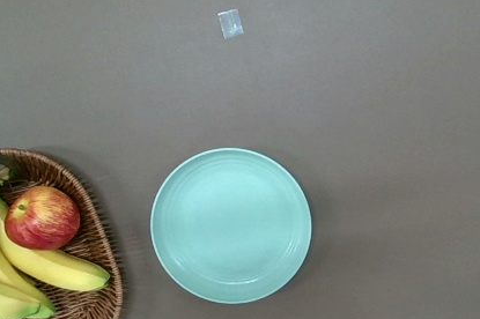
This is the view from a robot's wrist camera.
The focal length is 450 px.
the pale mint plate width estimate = 20 centimetres.
